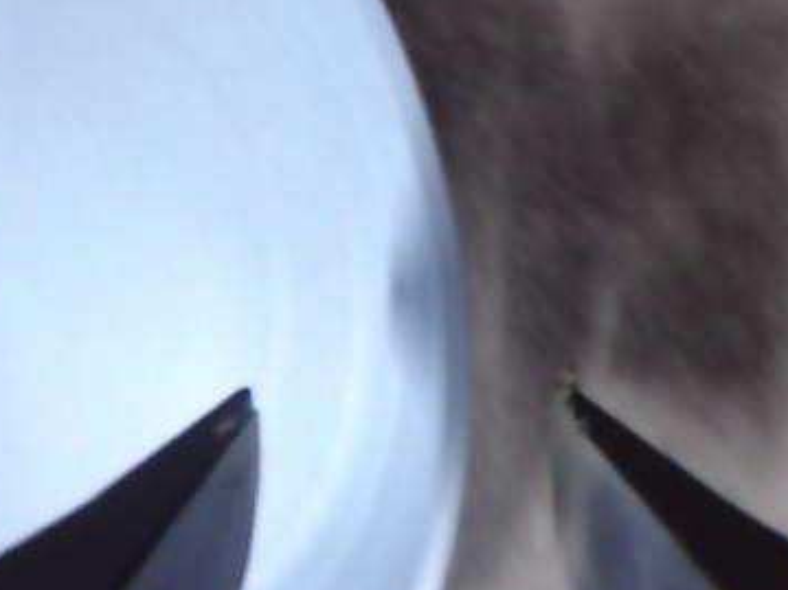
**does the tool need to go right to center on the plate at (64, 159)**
nope

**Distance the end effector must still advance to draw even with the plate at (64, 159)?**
about 2.4 in

